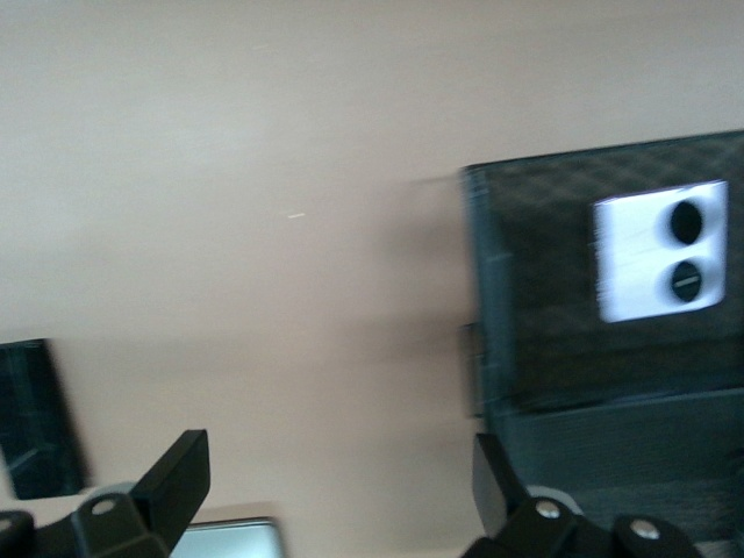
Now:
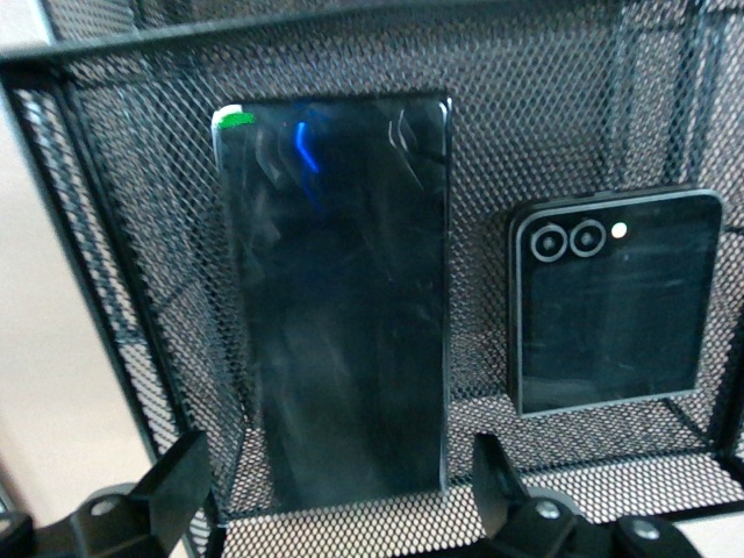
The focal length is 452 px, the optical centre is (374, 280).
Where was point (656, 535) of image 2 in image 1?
on the gripper
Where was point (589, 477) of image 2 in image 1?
out of view
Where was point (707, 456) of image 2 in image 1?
out of view
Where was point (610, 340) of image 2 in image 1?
out of view
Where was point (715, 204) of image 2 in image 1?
out of view
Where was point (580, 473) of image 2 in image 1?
out of view
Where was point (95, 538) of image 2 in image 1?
on the gripper
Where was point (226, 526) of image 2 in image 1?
out of view
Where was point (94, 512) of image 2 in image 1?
on the gripper
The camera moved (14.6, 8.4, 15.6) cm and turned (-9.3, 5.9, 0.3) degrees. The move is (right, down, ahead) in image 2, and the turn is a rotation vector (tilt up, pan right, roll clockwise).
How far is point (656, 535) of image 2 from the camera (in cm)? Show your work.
Same point in image 1: it moves with the camera, so can't triangulate
Estimated depth ≈ 9.4 cm
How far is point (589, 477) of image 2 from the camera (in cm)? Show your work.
Same point in image 1: out of view, so can't triangulate
Estimated depth ≈ 20.9 cm
